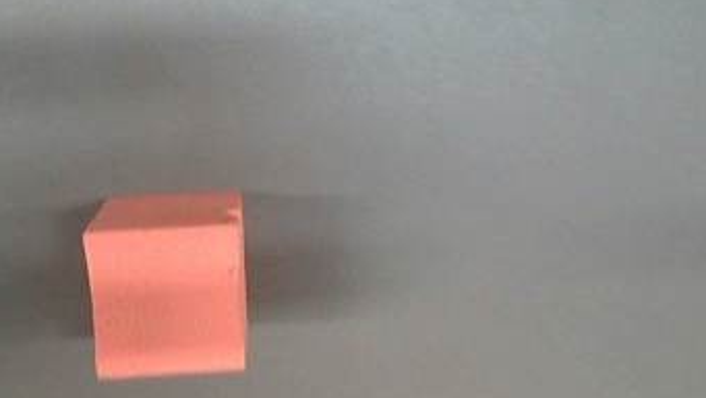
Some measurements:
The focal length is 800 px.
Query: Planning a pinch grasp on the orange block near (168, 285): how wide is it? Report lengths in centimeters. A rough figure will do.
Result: approximately 6 centimeters
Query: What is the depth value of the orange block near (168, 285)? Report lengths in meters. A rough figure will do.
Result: approximately 0.30 meters
